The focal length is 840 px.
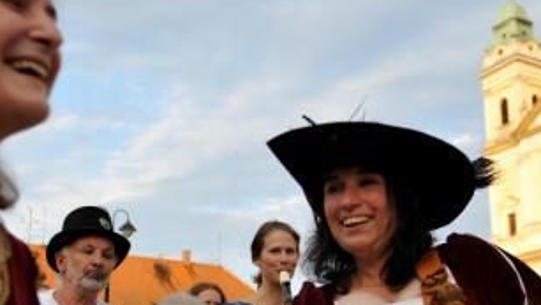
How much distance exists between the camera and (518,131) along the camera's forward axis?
182ft

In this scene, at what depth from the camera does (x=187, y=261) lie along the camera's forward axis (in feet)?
184

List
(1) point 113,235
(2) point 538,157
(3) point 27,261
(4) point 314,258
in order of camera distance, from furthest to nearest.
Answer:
(2) point 538,157 → (1) point 113,235 → (4) point 314,258 → (3) point 27,261

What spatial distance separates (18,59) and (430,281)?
1.57 metres

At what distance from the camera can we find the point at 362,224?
9.26ft

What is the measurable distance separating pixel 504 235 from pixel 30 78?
183 feet

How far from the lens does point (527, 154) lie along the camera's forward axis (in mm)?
54401

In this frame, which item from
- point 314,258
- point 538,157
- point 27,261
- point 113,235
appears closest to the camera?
point 27,261

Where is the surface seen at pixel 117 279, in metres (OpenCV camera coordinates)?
(-9.42, 7.82, 51.88)

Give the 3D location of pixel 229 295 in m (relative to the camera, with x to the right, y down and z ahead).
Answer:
(-2.64, 9.31, 54.64)

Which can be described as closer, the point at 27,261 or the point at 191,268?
the point at 27,261

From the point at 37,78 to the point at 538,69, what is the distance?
64030mm

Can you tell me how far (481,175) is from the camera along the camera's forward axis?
3.06m

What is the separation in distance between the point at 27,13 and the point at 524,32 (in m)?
67.0

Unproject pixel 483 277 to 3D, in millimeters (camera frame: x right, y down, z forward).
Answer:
(692, 406, 2693)

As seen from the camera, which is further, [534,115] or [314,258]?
[534,115]

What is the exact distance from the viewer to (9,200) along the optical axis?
6.01 feet

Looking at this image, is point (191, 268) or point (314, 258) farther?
point (191, 268)

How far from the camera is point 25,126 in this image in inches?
62.7

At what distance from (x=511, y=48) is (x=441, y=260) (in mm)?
63185

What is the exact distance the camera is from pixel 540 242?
51843 millimetres

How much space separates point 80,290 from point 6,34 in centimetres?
411

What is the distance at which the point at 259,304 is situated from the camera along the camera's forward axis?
5.61m
